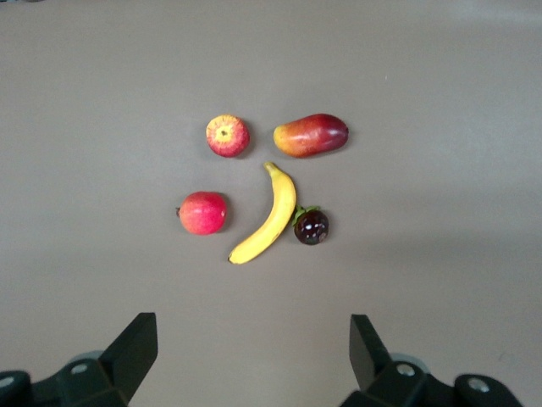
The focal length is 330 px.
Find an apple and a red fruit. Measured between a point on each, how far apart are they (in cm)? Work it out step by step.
Apple: at (229, 137), depth ≈ 52.7 cm
Red fruit: at (201, 211), depth ≈ 54.1 cm
Offset across the image ≈ 12.7 cm
Depth offset = 54.1 − 52.7 = 1.4 cm
Total distance = √(offset across the image² + depth offset²) = √(12.7² + 1.4²) = 12.8 cm
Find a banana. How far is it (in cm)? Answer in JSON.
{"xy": [268, 232], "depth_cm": 56.2}
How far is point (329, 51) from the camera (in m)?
0.555
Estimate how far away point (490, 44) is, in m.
0.526
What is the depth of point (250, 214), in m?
0.603
